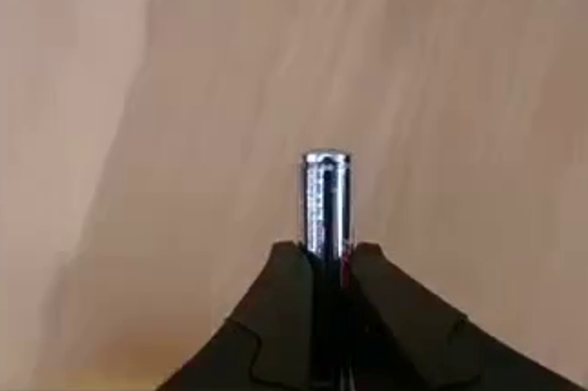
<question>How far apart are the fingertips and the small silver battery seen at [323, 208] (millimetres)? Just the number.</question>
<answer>18</answer>
